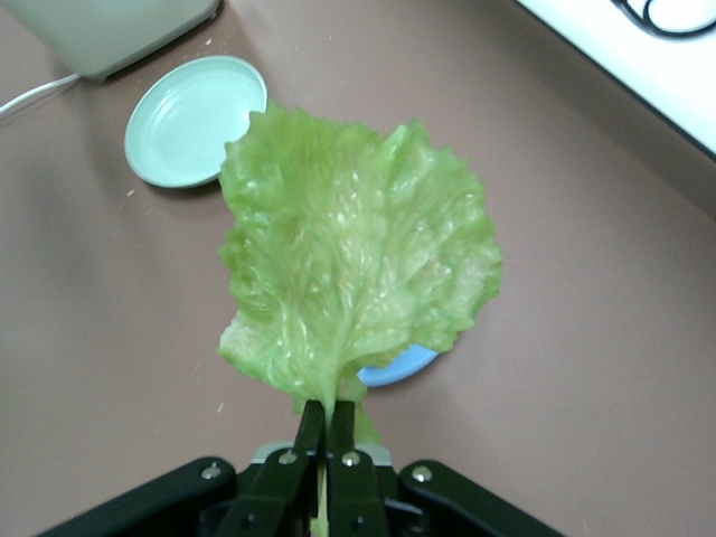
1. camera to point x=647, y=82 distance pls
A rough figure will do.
Approx. 45cm.
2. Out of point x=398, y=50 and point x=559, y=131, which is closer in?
Point x=559, y=131.
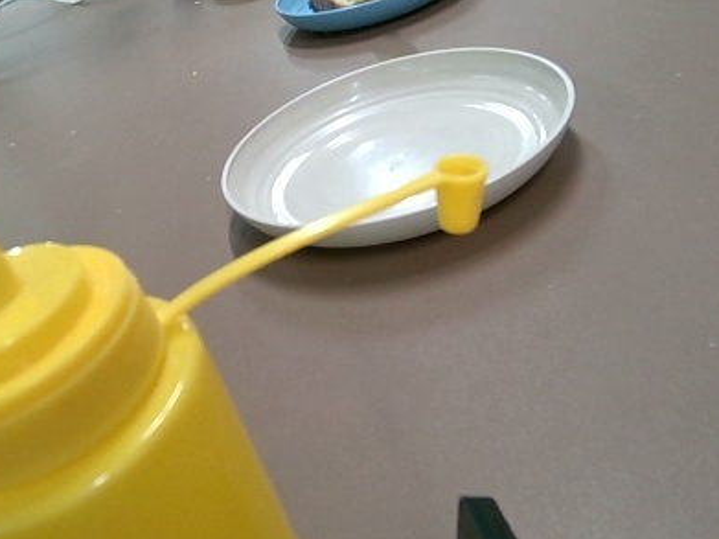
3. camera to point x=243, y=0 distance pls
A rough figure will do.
Approx. 86cm.
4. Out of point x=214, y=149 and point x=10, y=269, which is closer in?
Point x=10, y=269.
